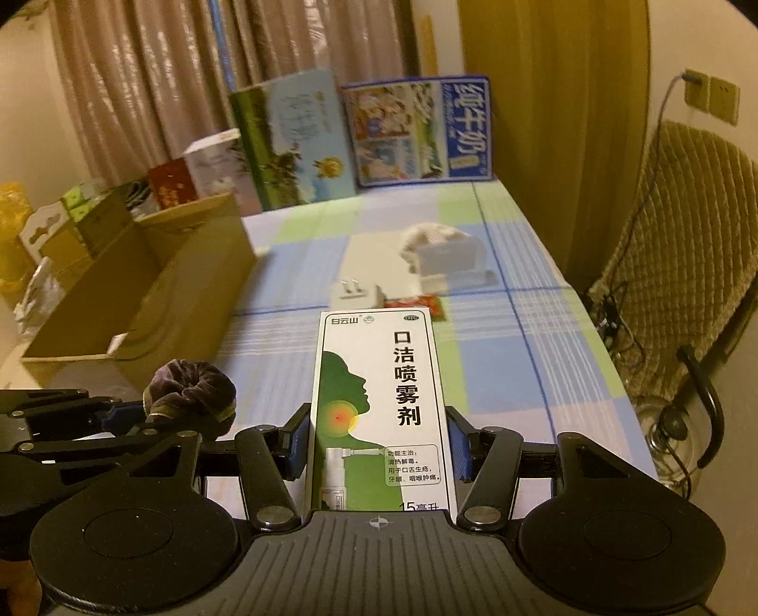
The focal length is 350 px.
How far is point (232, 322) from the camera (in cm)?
45.1
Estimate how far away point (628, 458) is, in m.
0.236
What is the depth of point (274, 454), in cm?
9.4
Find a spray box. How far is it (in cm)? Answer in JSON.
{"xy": [377, 446], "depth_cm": 11.5}
